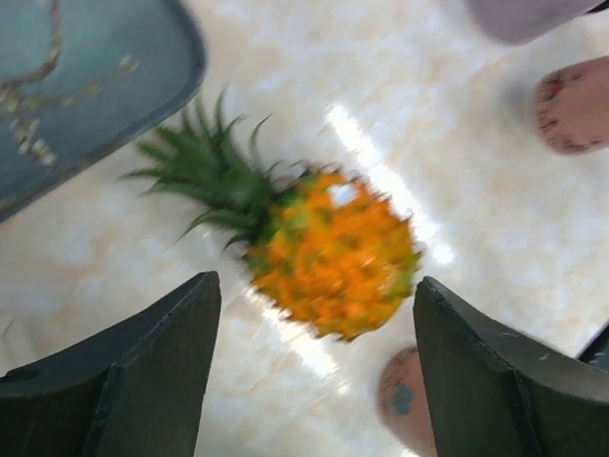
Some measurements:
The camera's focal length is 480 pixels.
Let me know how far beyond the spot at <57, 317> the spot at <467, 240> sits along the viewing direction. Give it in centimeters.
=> 7.8 cm
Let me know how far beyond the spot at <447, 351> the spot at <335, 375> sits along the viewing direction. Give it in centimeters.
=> 26.4 cm
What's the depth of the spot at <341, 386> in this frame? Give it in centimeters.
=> 37.7 cm
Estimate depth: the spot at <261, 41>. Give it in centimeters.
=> 35.3 cm
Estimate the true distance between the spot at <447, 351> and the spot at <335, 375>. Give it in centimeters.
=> 27.8 cm
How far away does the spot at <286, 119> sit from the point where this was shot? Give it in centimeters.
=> 35.9 cm
